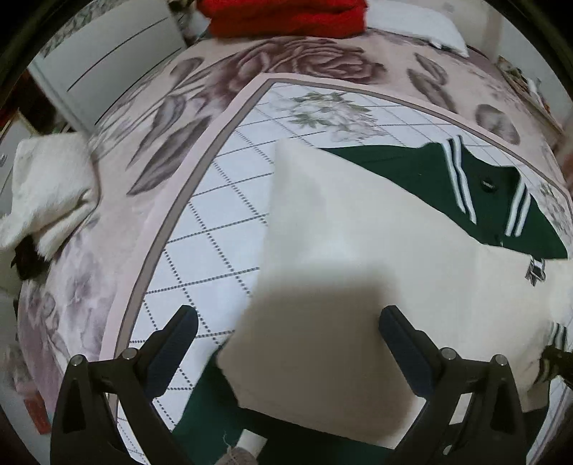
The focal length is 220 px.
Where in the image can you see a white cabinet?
[110, 60]

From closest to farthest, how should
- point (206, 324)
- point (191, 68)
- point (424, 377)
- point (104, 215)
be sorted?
point (424, 377) < point (206, 324) < point (104, 215) < point (191, 68)

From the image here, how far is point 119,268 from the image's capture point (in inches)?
9.92

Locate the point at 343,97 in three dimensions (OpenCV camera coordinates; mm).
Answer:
(102, -273, 338)

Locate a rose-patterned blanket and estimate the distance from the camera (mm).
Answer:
[294,60], 423 mm

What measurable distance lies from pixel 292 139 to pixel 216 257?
19.6cm

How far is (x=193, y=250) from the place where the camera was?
0.812 ft

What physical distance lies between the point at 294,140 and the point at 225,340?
0.895 ft

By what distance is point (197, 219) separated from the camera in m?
0.26

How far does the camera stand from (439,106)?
1.067ft

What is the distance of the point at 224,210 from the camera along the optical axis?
0.26 meters

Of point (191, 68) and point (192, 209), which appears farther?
point (191, 68)

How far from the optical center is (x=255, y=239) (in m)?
0.24

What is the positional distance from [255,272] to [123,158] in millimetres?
416

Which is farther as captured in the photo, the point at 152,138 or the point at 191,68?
the point at 191,68

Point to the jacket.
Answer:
(358,233)

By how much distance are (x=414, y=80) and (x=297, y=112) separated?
0.35 metres

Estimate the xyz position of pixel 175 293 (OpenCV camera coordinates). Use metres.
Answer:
(-0.134, 0.058, 0.231)

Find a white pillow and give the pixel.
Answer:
[415, 21]

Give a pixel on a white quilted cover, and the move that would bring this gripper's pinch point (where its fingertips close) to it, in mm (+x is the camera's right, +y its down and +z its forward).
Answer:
(222, 246), offset (-76, -31, 115)

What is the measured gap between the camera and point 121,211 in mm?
293

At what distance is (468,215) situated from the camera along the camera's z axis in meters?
0.21

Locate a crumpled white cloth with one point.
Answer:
(47, 189)
